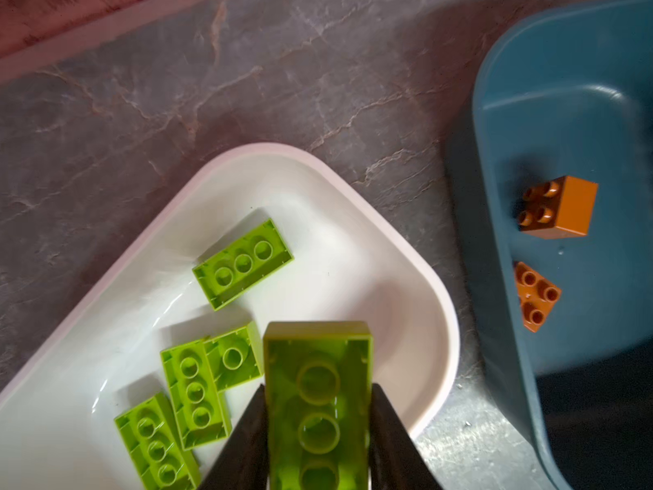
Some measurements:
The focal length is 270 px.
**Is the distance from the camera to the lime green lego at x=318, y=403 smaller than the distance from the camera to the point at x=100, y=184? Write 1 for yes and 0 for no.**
1

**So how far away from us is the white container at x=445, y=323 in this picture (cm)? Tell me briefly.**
Approximately 13.7 cm.

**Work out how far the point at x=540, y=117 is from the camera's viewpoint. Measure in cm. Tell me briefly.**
Around 20.4 cm.

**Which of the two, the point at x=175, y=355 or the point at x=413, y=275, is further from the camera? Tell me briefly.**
The point at x=175, y=355, I'd say.

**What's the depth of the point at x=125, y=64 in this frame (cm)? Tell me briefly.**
Looks like 21.0 cm.

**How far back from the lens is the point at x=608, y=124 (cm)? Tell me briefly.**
I'd say 20.5 cm.

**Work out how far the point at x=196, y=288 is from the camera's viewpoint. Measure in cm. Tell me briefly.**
Around 19.7 cm.

